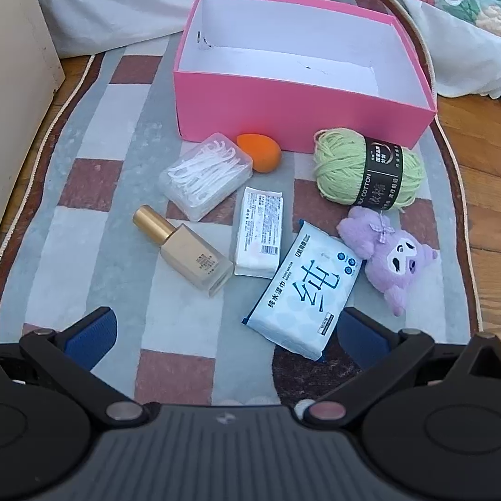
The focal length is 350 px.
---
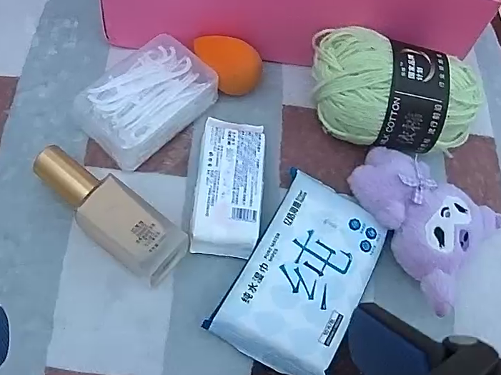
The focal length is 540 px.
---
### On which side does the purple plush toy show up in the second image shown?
right

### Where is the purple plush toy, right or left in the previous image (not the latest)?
right

